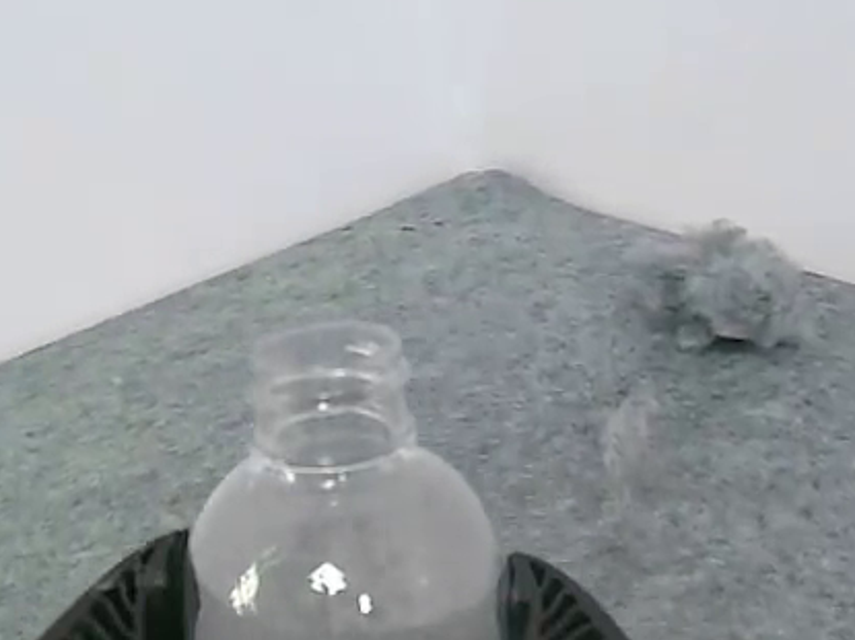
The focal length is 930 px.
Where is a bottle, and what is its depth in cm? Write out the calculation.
Location: (345, 556)
Endpoints: (200, 598), (495, 598)
Apparent size = 495 - 200 = 295 px
True size ≈ 3.9 cm
Distance = focal length · true size / apparent size = 930 · 3.9 / 295 = 12.3 cm
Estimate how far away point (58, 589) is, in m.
0.320
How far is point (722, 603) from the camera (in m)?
0.276
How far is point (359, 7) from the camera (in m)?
0.516
